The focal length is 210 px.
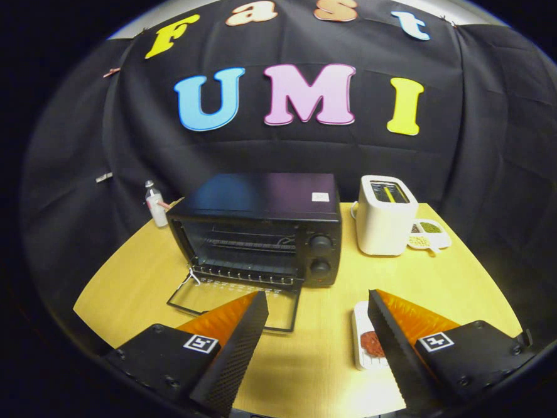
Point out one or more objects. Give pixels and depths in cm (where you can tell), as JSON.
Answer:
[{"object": "toaster oven", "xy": [261, 229]}, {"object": "food", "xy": [372, 343], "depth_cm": 21.3}, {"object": "small dish", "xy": [430, 233], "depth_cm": 46.1}]

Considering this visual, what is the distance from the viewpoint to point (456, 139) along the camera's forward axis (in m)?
0.655

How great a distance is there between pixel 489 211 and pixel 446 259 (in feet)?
2.158

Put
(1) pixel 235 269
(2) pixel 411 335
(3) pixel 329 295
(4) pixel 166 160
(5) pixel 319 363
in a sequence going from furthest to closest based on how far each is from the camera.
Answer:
(4) pixel 166 160, (1) pixel 235 269, (3) pixel 329 295, (5) pixel 319 363, (2) pixel 411 335

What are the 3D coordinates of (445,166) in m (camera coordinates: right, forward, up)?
(0.796, 0.736, 0.249)

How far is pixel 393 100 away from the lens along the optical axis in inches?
24.79

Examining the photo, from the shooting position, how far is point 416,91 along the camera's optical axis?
1.924 ft

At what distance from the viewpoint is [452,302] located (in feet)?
0.866

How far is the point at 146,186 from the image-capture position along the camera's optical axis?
1.950ft

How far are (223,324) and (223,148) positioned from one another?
2.693 feet

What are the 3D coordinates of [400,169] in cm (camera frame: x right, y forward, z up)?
(52.7, 77.5, 20.6)

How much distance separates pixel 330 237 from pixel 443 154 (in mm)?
863

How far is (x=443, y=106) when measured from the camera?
590 mm

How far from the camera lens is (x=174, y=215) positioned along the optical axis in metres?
0.364

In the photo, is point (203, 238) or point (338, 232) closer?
point (338, 232)

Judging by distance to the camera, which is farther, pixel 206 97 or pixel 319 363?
pixel 206 97

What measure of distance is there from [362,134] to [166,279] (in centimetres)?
87.1

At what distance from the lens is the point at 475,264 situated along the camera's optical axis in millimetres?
322
